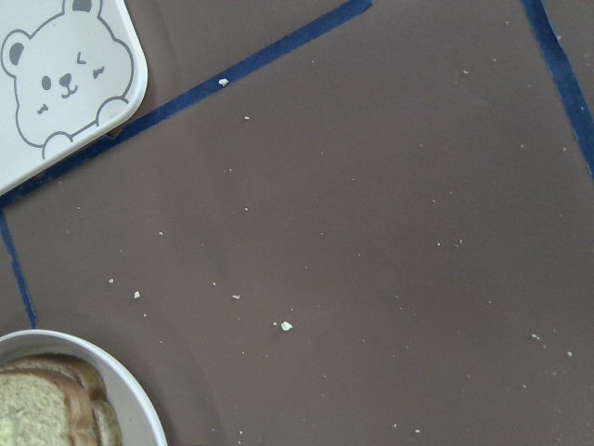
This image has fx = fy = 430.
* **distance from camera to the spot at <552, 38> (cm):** 21.5
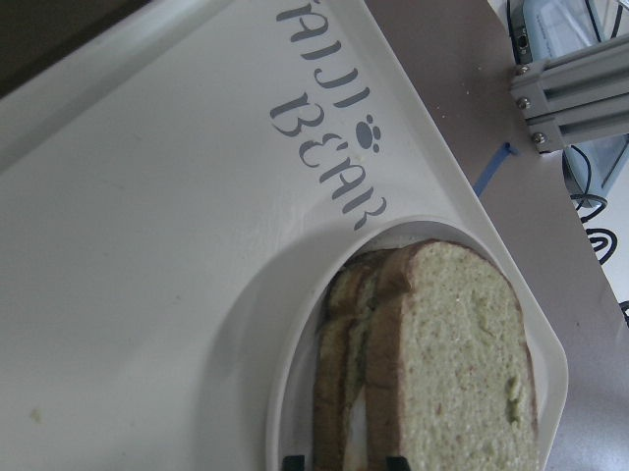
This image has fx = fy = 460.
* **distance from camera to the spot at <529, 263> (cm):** 35.7
